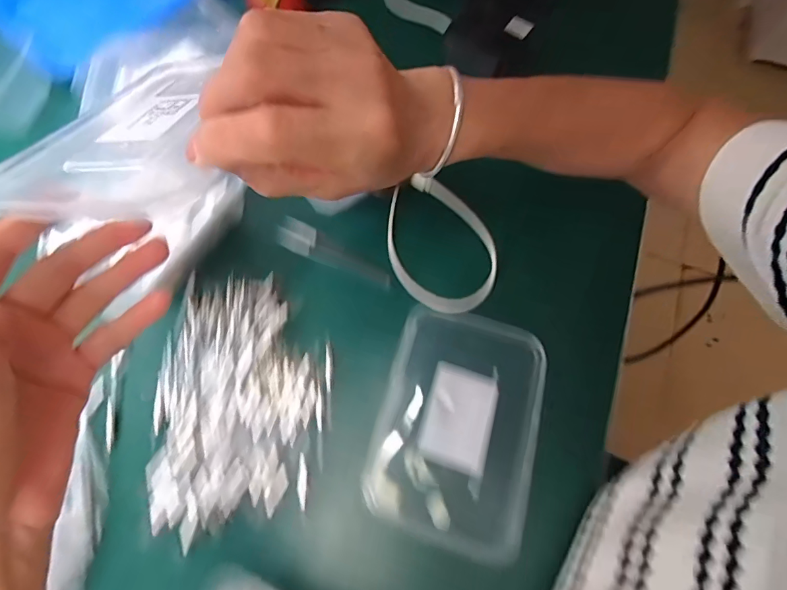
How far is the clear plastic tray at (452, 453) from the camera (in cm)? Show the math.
Endpoints: (488, 318), (433, 543)
Real span ≈ 19.0 cm
Span in the image = √((488 - 433)² + (543 - 318)²) = 232 px
Focal length ≈ 440 px
Depth = focal length × real span / span in the image = 440 × 19.0 / 232 = 36.0 cm
